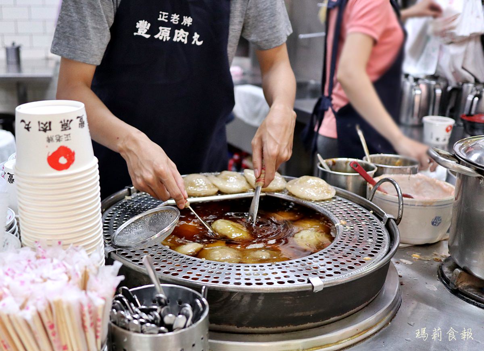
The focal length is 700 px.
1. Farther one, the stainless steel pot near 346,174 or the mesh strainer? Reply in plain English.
Of the stainless steel pot near 346,174 and the mesh strainer, the one farther from the camera is the stainless steel pot.
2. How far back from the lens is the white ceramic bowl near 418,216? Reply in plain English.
The white ceramic bowl near 418,216 is at a depth of 5.2 ft.
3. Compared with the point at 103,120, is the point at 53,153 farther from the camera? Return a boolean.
False
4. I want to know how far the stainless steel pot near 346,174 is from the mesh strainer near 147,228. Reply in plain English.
The segment joining the stainless steel pot near 346,174 and the mesh strainer near 147,228 has a length of 1.9 ft.
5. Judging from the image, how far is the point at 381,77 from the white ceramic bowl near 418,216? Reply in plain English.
The vector from the point at 381,77 to the white ceramic bowl near 418,216 has a length of 1.6 ft.
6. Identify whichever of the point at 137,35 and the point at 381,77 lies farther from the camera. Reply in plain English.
Measured from the camera, the farther of the point at 137,35 and the point at 381,77 is the point at 137,35.
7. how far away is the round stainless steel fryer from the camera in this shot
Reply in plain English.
In camera coordinates, the round stainless steel fryer has a depth of 3.9 ft.
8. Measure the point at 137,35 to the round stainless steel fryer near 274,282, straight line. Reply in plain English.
Measured in 3D, the distance from the point at 137,35 to the round stainless steel fryer near 274,282 is 2.6 ft.
